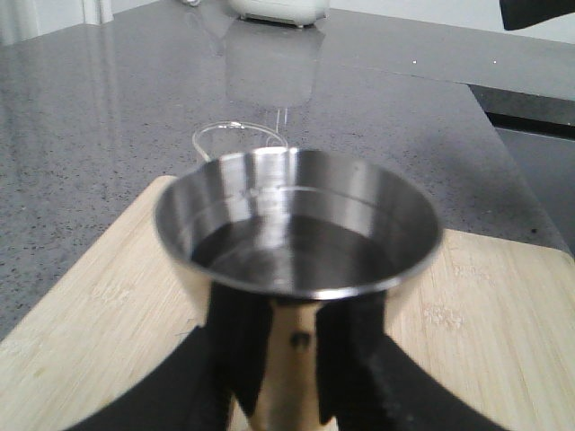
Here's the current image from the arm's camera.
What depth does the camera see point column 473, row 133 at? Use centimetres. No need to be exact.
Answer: Point column 473, row 133 is at a depth of 51cm.
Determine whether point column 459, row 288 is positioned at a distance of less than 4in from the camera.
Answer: No.
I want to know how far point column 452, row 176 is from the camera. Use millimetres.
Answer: The camera sees point column 452, row 176 at a depth of 409mm.
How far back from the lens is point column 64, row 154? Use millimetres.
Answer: The camera sees point column 64, row 154 at a depth of 356mm.
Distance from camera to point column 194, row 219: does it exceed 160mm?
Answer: No.
